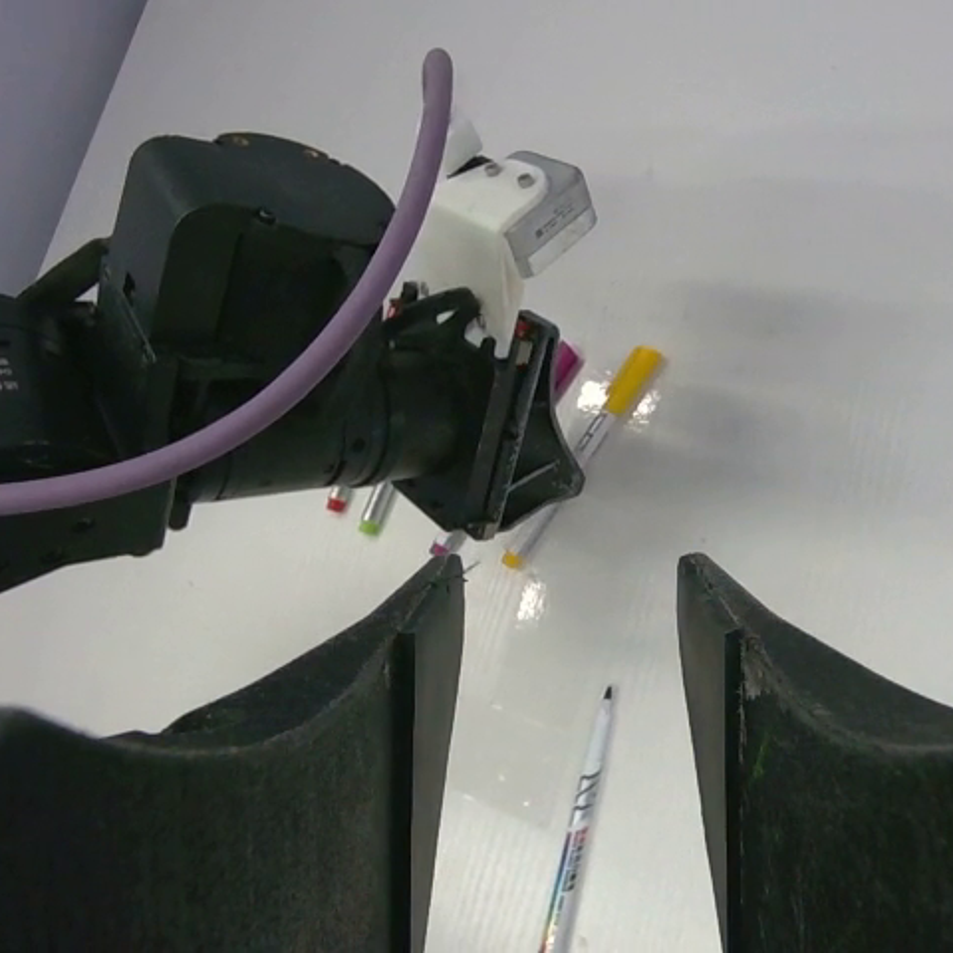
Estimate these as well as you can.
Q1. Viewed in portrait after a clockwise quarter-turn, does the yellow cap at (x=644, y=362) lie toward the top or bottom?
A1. bottom

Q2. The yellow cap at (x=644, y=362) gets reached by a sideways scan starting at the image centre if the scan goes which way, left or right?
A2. right

